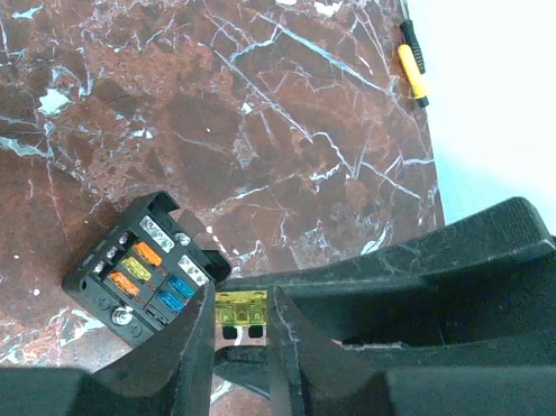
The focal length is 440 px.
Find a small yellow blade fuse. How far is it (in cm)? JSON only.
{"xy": [244, 310], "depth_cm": 14.7}
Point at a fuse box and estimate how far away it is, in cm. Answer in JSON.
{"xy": [146, 271], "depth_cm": 28.2}
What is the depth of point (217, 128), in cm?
37.1
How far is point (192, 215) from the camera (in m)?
0.35
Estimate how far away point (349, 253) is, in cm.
48.1
